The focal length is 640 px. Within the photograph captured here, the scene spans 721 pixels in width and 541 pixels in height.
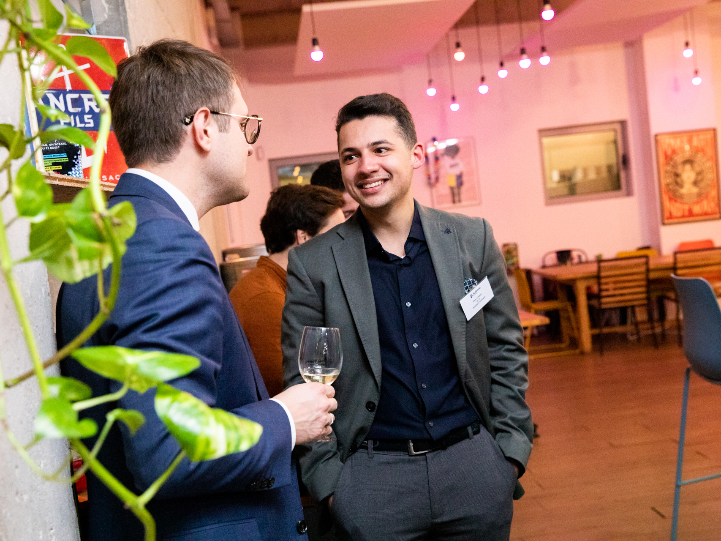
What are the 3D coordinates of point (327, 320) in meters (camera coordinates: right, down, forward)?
(-0.09, 0.14, 1.85)

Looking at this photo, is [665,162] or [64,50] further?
[665,162]

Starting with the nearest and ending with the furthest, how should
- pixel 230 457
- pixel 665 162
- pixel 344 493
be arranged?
pixel 230 457 → pixel 344 493 → pixel 665 162

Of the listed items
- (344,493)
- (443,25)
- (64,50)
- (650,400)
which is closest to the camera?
(64,50)

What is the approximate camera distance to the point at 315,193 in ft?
9.20

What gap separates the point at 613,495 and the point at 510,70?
6.68 metres

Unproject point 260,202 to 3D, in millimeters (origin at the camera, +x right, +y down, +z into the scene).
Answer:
(-1336, -911, 8633)

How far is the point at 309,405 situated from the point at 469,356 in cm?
77

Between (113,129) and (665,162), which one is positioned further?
(665,162)

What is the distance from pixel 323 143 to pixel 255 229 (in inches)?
58.0

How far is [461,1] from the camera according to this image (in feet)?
20.7

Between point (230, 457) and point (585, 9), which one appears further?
point (585, 9)

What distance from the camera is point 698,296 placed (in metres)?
2.69

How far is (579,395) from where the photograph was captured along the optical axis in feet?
18.1

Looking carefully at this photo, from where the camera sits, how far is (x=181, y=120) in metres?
1.18

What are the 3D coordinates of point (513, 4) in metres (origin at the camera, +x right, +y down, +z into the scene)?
(2.04, -3.54, 8.53)

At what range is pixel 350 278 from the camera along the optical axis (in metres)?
1.85

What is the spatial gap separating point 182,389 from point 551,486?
131 inches

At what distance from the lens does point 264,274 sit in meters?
2.59

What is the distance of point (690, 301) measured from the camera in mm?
2777

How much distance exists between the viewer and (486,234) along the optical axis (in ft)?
6.55

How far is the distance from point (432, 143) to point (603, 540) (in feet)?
21.1

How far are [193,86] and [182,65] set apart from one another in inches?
1.7
